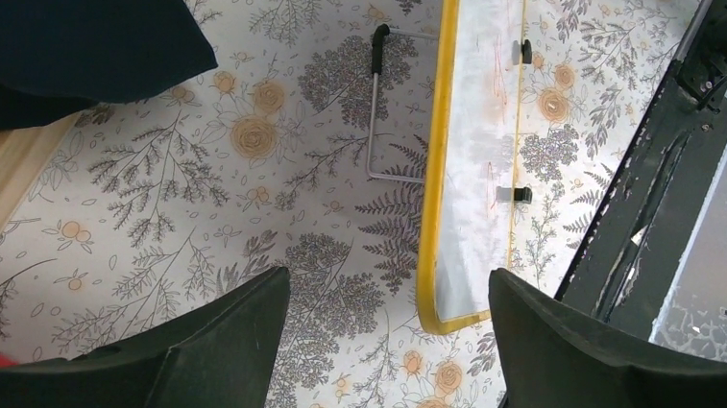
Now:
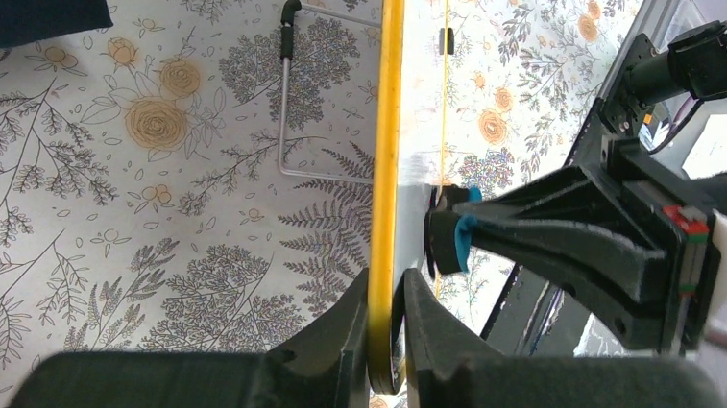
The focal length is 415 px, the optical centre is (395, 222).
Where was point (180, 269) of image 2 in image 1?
[279, 254]
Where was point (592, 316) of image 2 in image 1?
[673, 287]
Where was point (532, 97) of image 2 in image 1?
[596, 70]
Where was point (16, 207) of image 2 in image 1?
[163, 212]
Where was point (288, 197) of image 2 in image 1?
[362, 189]
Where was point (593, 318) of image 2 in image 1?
[675, 288]
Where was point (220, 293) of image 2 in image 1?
[312, 273]
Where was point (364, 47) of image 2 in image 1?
[422, 46]
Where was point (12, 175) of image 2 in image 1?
[158, 188]
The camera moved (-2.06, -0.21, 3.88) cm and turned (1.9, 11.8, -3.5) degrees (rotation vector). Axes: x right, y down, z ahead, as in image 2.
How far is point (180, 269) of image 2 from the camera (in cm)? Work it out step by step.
Same point in image 1: (279, 254)
Lens distortion: small
Corrected for the turn = (279, 254) rotated by (-1.9, -11.8, 3.5) degrees = (177, 261)
Shift in y = 261 − 269 = -8 px, too small to triangulate
Estimated depth ≈ 29.0 cm
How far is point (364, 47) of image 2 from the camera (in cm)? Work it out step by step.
Same point in image 1: (422, 46)
Lens distortion: small
Corrected for the turn = (422, 46) rotated by (-1.9, -11.8, 3.5) degrees = (347, 61)
Shift in x = 347 − 364 = -17 px
Pixels from centre = 347 − 395 = -48 px
Depth = (focal length × move right − pixels from centre × move ahead) / shift = (415 × (-2.06) − (-48) × 3.88) / (-17) = (-854.9 − (-186.24)) / (-17) = -668.66 / (-17) = 39.3 cm
